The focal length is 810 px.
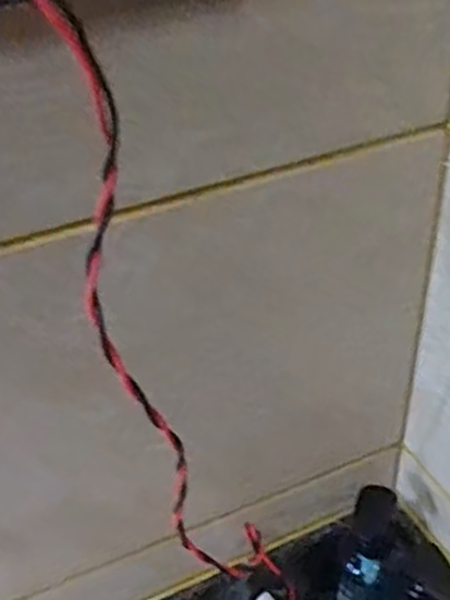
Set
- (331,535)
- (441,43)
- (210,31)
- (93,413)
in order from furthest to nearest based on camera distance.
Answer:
1. (331,535)
2. (93,413)
3. (441,43)
4. (210,31)

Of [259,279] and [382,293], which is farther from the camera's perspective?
[382,293]

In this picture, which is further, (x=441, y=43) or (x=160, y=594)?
(x=160, y=594)

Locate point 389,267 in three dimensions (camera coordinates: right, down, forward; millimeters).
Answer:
(116, -23, 574)

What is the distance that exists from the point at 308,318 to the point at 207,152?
16.6 cm

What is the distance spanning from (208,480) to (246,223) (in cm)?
22.1

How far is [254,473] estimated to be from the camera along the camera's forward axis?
63.3 centimetres

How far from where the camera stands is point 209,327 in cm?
52.5

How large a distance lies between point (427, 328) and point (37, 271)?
11.95 inches

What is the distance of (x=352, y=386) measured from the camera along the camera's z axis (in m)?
0.627

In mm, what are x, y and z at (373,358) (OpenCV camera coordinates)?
(113, 45, 618)

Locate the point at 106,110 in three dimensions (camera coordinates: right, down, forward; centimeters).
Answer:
(-4.6, -7.3, 32.7)

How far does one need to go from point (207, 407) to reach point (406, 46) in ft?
0.870

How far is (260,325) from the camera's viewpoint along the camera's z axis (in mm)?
552

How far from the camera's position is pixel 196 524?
632 mm

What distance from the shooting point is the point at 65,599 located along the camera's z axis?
60.3 centimetres

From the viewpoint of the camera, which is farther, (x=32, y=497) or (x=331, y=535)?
(x=331, y=535)

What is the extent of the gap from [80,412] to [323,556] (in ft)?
0.975

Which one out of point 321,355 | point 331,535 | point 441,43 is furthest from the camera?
point 331,535

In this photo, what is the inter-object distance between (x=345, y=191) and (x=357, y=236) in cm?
4.0

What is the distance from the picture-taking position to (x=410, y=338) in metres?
0.624

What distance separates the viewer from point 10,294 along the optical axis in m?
0.456

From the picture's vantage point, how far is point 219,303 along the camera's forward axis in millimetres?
520
